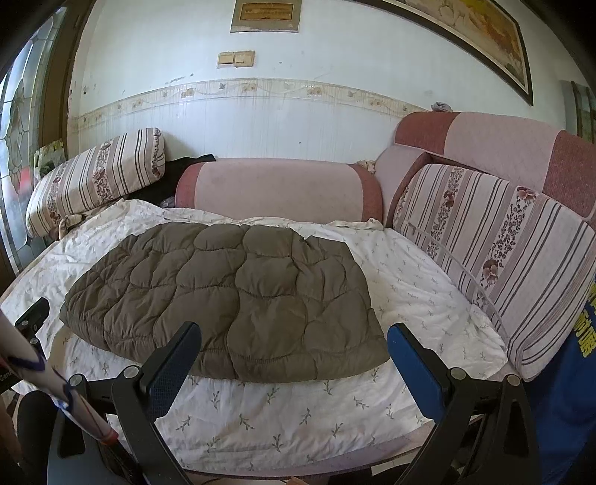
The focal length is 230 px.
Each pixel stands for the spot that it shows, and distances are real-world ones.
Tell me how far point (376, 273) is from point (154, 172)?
859mm

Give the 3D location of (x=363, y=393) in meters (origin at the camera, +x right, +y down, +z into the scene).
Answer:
(0.099, 0.193, 0.277)

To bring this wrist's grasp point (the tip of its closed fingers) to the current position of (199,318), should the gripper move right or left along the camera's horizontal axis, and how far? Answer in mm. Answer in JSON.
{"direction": "left", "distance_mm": 123}

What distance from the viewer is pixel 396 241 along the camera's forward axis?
75.3cm

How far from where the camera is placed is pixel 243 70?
0.77 m

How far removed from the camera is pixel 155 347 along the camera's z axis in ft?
0.77

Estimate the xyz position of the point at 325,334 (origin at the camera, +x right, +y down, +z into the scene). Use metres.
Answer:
(0.041, 0.100, 0.290)

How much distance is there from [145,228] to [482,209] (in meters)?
1.01

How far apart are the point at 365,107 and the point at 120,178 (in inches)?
44.29

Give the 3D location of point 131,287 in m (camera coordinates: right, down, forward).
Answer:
(-0.262, 0.046, 0.298)

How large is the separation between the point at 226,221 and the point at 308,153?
20.56 inches

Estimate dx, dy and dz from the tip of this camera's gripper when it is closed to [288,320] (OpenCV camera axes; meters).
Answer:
(-0.010, 0.046, 0.169)

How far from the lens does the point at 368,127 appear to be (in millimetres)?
949

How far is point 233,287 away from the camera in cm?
32.1

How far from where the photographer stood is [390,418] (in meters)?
0.24

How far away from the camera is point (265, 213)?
0.80m

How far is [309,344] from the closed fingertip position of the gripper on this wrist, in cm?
16.4

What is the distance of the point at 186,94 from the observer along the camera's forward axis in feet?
2.60

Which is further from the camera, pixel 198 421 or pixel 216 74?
pixel 216 74

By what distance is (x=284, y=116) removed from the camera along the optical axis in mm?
906

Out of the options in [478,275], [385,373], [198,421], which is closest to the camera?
[198,421]

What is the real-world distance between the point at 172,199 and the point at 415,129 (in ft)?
3.54

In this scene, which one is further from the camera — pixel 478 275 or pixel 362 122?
pixel 362 122

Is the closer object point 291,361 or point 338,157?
point 291,361

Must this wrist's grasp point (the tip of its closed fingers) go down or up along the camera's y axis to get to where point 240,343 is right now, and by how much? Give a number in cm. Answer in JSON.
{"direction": "down", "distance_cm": 6.6}

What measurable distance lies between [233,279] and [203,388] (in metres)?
0.17

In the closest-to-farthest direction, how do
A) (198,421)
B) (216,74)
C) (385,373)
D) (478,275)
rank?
1. (198,421)
2. (385,373)
3. (478,275)
4. (216,74)
